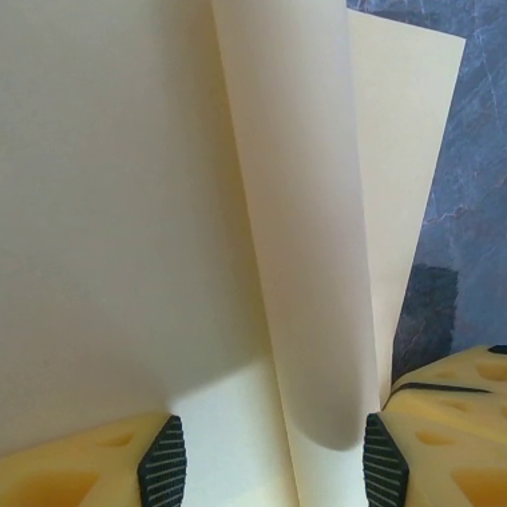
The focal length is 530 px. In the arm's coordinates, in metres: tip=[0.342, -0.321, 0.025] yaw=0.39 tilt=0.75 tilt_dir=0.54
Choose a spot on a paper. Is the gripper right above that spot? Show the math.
Paper: at (86, 185)
Spot straight below the gripper: (232, 405)
Offset right in the image ≈ -0.024 m
Offset up in the image ≈ 0.048 m
Image right, in the arm's axes = (cos(yaw), sin(yaw)) = (cos(0.39), sin(0.39)) = (0.925, 0.380)
Image up, in the arm's axes = (-sin(yaw), cos(yaw)) = (-0.380, 0.925)
Move = offset right × image right + offset up × image up = -0.024 × (0.925, 0.380) + 0.048 × (-0.380, 0.925) = (-0.040, 0.035) m
Target = tip + move = (0.342, -0.321) + (-0.040, 0.035) = (0.302, -0.286) m
Distance to move = √((-0.040)² + 0.035²) = 0.053 m
Lined up (within 0.02 m)? 0.053 ≥ 0.02, so no
